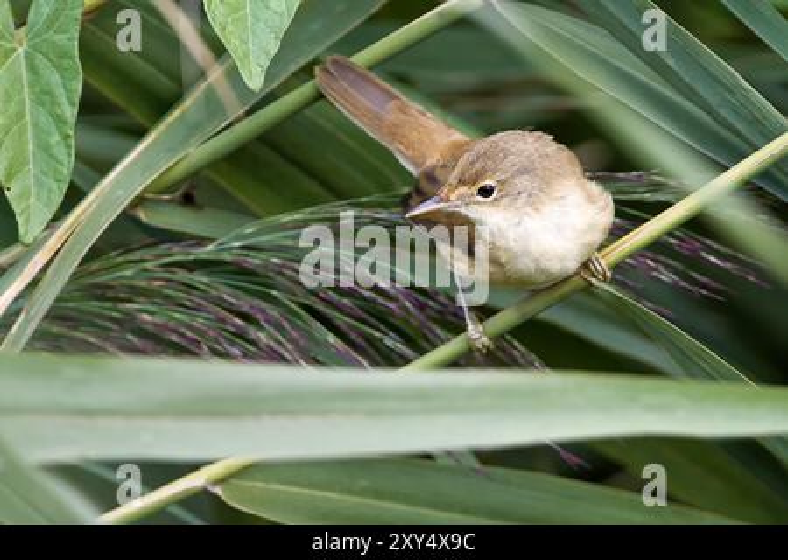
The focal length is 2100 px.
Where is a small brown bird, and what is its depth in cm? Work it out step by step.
Location: (485, 186)
Edges: (317, 70), (608, 273)
Size in pixels = sqrt((608 - 317)^2 + (273 - 70)^2) = 355 px
Physical size: about 9.9 cm
Distance from the camera = focal length * physical size / size in pixels = 2100 * 9.9 / 355 = 58.6 cm
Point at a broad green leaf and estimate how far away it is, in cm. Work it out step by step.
Location: (433, 496)
Edges: (216, 489), (727, 520)
Size in pixels = sqrt((727 - 216)^2 + (520 - 489)^2) = 512 px
Physical size: about 11.7 cm
Distance from the camera = focal length * physical size / size in pixels = 2100 * 11.7 / 512 = 48.0 cm
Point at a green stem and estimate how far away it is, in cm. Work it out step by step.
Location: (175, 490)
Edges: (98, 522), (251, 459)
Size in pixels = sqrt((251 - 98)^2 + (522 - 459)^2) = 165 px
Physical size: about 3.6 cm
Distance from the camera = focal length * physical size / size in pixels = 2100 * 3.6 / 165 = 45.8 cm
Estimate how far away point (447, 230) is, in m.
0.588
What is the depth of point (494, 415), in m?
0.376
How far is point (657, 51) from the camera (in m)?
0.492
